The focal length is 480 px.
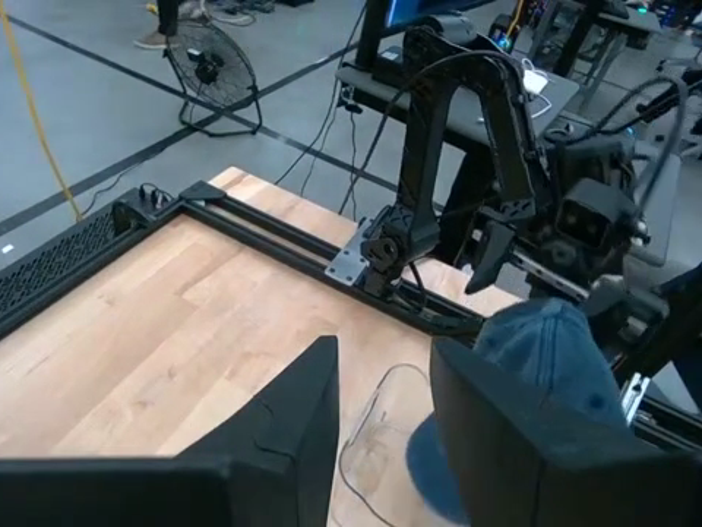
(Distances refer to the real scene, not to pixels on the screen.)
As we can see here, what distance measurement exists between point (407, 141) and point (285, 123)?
8.165 ft

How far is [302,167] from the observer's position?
2.620m

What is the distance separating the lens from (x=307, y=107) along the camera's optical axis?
125.72 inches

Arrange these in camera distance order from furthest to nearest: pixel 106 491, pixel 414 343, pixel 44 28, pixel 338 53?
pixel 338 53
pixel 44 28
pixel 414 343
pixel 106 491

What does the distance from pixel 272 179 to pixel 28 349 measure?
1.998m

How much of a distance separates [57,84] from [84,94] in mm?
193

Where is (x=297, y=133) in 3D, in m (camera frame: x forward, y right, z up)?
(2.889, -0.328, 0.790)

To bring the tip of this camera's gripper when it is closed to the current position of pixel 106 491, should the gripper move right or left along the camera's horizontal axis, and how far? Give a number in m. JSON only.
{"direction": "left", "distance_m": 0.024}

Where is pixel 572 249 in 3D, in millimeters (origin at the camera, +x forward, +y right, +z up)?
(435, 200, 12)

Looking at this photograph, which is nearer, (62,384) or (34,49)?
(62,384)

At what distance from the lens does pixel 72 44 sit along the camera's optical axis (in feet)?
10.257

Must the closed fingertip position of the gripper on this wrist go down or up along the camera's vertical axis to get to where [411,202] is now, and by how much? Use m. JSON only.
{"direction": "up", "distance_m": 0.103}

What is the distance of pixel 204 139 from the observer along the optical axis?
2.627 meters

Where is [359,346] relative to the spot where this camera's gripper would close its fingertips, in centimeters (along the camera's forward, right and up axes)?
(58.8, 0.5, -10.2)

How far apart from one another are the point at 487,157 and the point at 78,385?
823 millimetres

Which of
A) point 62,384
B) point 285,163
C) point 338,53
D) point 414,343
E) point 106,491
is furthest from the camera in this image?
point 338,53

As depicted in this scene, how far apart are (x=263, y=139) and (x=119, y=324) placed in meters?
2.294

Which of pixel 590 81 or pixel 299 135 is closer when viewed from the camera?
pixel 299 135

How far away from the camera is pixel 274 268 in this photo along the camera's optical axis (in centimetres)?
77.6

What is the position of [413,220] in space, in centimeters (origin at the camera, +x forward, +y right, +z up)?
(66.0, 8.5, 5.9)

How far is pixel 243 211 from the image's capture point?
33.08 inches

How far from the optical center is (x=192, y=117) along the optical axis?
2772 millimetres

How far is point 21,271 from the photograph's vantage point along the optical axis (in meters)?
0.639

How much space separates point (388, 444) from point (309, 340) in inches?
7.17

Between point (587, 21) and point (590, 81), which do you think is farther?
point (590, 81)

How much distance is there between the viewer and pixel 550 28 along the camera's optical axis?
3434 millimetres

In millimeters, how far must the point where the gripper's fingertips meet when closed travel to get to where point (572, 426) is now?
51
